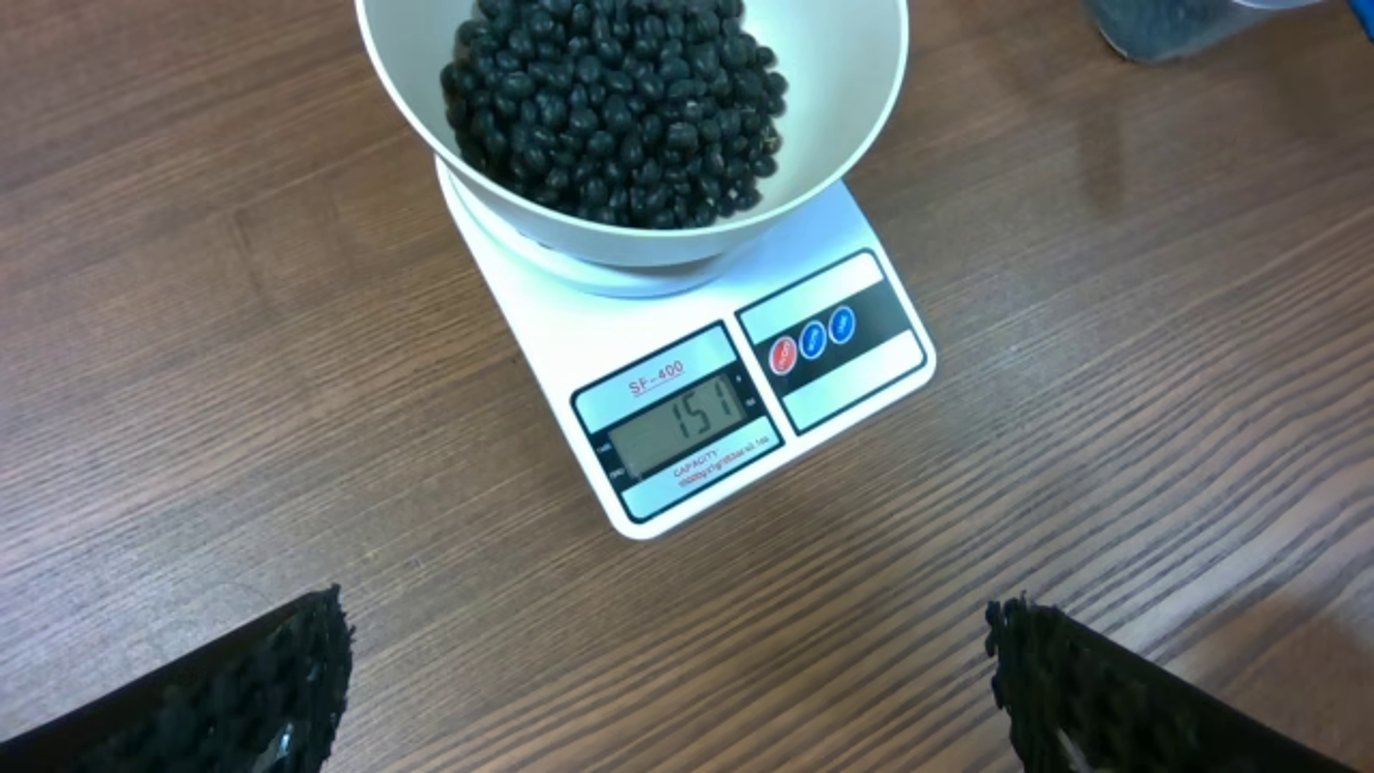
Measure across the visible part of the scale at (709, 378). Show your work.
Actual span ≈ 15.0 cm
Edges: (528, 359), (849, 195)
Apparent span = √((849 − 528)² + (359 − 195)²) = 360 px
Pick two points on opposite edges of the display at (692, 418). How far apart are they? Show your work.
Actual span ≈ 5.0 cm
Edges: (621, 456), (735, 396)
Apparent span = √((735 − 621)² + (456 − 396)²) = 129 px
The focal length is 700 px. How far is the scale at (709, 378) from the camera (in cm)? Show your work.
Depth = focal length × actual span / apparent span = 700 × 15.0 / 360 = 29.2 cm
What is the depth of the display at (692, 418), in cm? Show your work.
Depth = focal length × actual span / apparent span = 700 × 5.0 / 129 = 27.1 cm
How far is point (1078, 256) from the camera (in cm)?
33.4
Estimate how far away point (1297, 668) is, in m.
0.305
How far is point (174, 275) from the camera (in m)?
0.269
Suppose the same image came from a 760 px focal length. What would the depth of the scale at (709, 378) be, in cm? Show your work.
Depth = focal length × actual span / apparent span = 760 × 15.0 / 360 = 31.7 cm
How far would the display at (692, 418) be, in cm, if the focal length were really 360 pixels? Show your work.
Depth = focal length × actual span / apparent span = 360 × 5.0 / 129 = 14.0 cm
